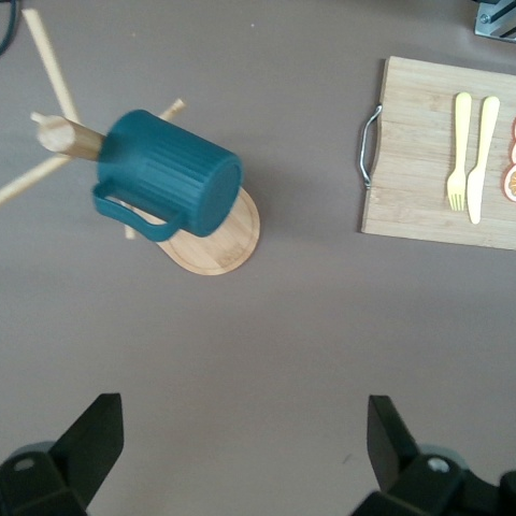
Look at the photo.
Input: How far to go forward till I'm level with the dark teal ribbed cup?
Output: 173 mm more.
Input: How far does the dark teal ribbed cup sit to either side of the jaws?
Output: Best guess: 80 mm left.
Input: Need the vertical delta between the gripper's pointing axis and the dark teal ribbed cup in tool coordinates.
Output: Should be 122 mm up.
